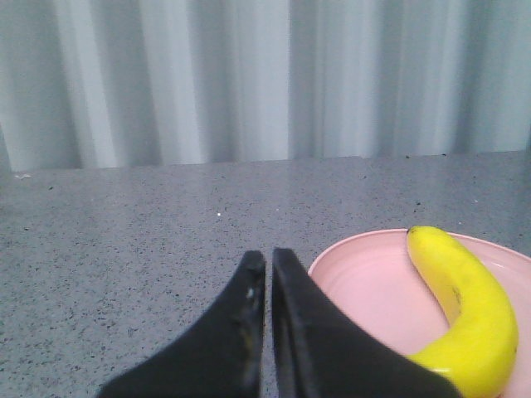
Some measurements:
Input: How far in the gripper's pointing direction does the banana lie beyond the fingertips?
A: 137 mm
B: 85 mm
Output: B: 85 mm
Input: What would it take, sideways and vertically, for the arm to point at the banana?
A: 119 mm to the left, then 102 mm up
B: 119 mm to the left, then 102 mm down
C: 119 mm to the right, then 102 mm up
D: 119 mm to the right, then 102 mm down
Output: D: 119 mm to the right, then 102 mm down
